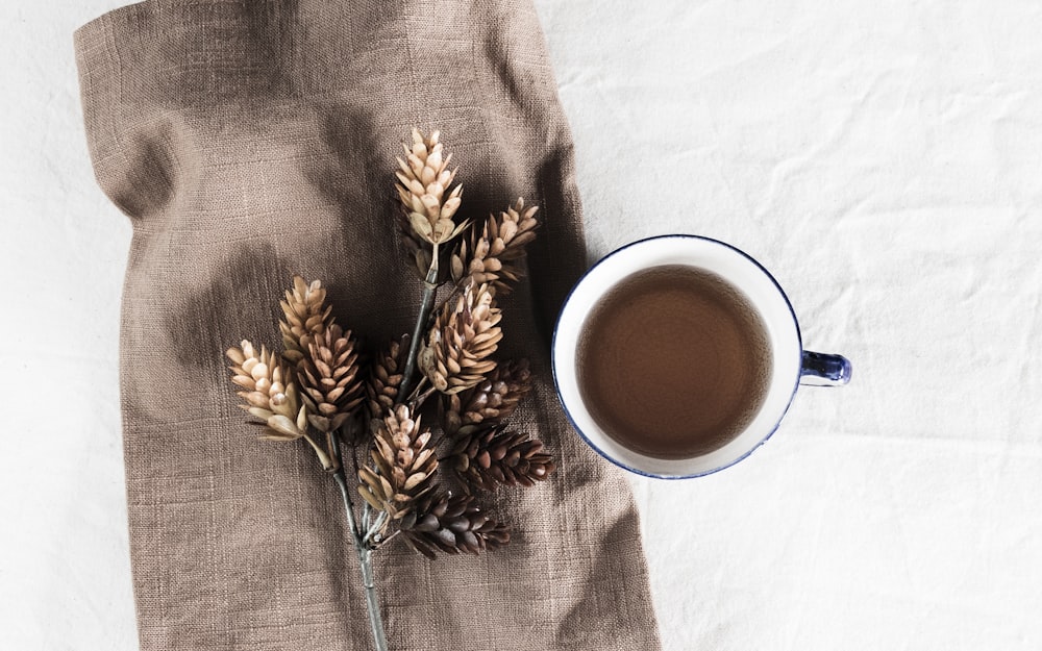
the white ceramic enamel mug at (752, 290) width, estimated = 0.091 m
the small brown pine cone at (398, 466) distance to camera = 0.398 m
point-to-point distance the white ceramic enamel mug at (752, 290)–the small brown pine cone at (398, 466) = 0.155 m
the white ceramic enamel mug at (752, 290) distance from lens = 0.458 m
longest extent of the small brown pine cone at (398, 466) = 0.037 m
